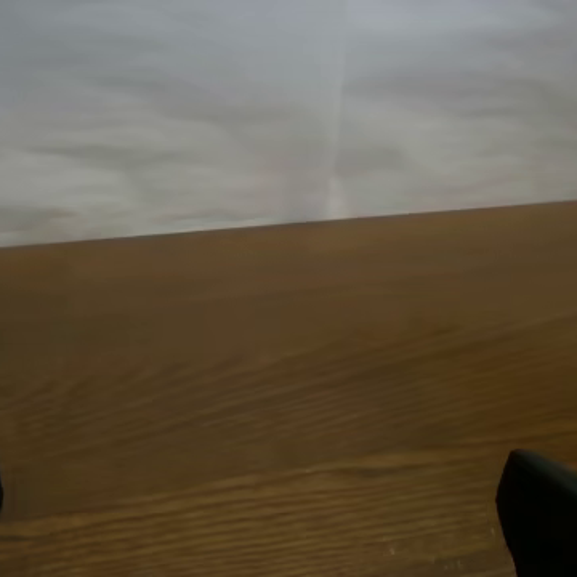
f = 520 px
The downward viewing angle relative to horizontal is 29 degrees.
